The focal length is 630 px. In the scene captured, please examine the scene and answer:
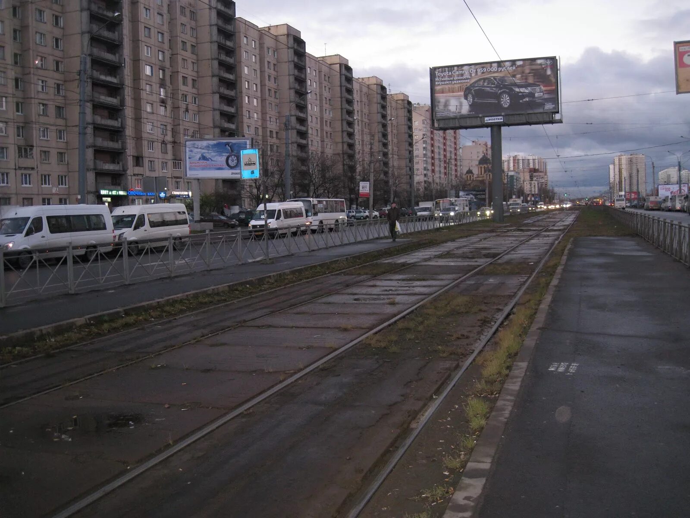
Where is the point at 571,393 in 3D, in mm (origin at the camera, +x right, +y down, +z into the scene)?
(2156, 1284, 5965)

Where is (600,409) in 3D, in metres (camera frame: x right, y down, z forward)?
(2.25, 1.32, 5.49)

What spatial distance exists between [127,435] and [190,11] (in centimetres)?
7713

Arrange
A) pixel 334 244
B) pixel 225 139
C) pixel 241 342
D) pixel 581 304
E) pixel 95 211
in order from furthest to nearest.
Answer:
pixel 225 139 → pixel 334 244 → pixel 95 211 → pixel 581 304 → pixel 241 342

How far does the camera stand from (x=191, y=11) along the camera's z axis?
7425 cm

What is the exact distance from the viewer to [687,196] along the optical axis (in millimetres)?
77750

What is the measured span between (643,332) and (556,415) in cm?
406

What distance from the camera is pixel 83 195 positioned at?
24719 mm

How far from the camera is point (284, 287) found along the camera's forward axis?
15.8m

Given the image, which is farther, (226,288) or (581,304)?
(226,288)

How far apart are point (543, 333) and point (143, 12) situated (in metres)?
67.5

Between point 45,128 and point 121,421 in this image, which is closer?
point 121,421

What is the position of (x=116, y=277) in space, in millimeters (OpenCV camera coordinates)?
(-5611, 460, 15352)

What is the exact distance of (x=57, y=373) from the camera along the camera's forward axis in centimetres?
768

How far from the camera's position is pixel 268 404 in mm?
6172

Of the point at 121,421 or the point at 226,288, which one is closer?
the point at 121,421

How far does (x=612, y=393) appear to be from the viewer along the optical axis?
598 centimetres

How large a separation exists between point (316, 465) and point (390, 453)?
601 mm

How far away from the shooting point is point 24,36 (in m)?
55.3

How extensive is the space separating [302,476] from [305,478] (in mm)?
36

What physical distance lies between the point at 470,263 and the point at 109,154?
50768 millimetres

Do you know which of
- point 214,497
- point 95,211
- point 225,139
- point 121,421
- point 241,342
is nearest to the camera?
point 214,497

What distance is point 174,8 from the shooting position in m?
71.6
